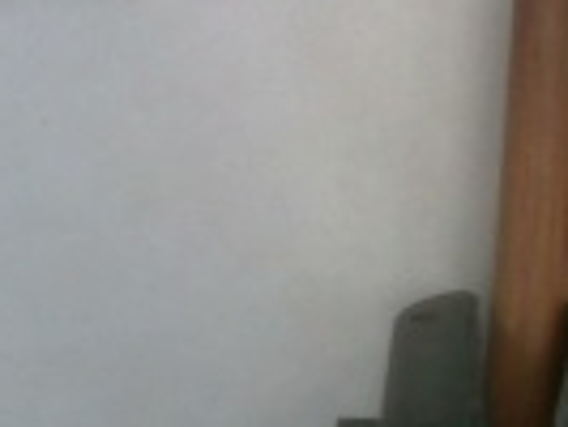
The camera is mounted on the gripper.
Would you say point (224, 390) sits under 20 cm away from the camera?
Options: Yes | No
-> Yes
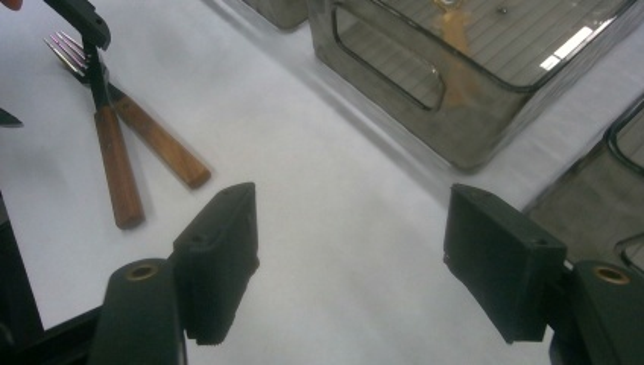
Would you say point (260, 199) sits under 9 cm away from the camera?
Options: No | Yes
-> No
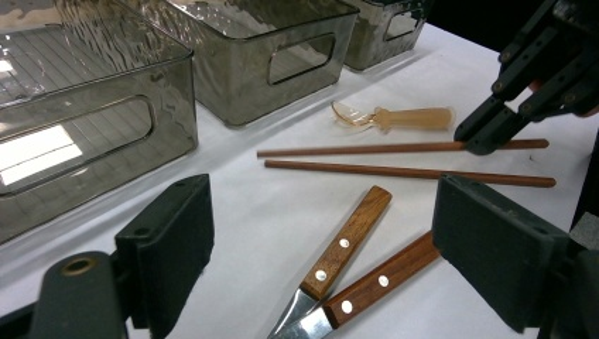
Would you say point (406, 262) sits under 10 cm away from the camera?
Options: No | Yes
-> No
